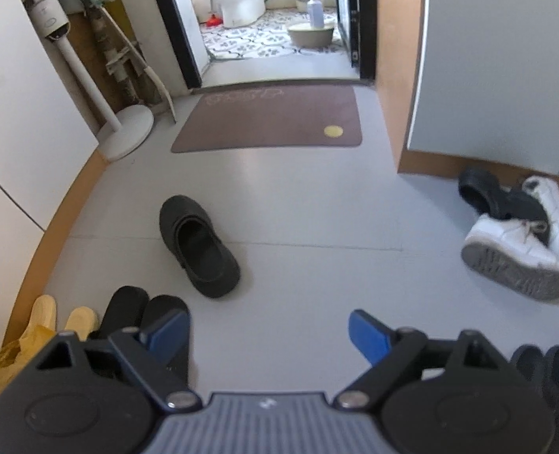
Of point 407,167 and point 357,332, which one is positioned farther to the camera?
point 407,167

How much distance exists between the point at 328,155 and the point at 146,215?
0.506 meters

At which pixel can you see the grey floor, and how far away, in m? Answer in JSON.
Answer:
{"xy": [310, 211], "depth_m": 0.651}

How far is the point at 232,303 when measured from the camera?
21.55 inches

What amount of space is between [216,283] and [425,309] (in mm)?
399

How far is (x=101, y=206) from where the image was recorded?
0.772 metres

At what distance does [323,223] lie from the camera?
627 millimetres

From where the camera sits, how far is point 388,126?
29.77 inches

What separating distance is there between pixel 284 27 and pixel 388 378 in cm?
211.8

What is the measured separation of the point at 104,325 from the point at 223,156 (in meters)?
0.540

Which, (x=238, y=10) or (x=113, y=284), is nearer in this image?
(x=113, y=284)

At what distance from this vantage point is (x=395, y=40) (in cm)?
55.4

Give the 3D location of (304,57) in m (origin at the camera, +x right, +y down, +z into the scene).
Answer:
(0.116, -0.755, 1.136)

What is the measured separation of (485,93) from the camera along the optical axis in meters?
0.434

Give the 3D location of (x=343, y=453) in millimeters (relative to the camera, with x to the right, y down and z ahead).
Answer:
(12, 39, 38)

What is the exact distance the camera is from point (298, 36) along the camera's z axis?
125.1 centimetres

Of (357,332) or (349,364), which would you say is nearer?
(357,332)

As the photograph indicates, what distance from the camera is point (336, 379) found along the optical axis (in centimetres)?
44.0
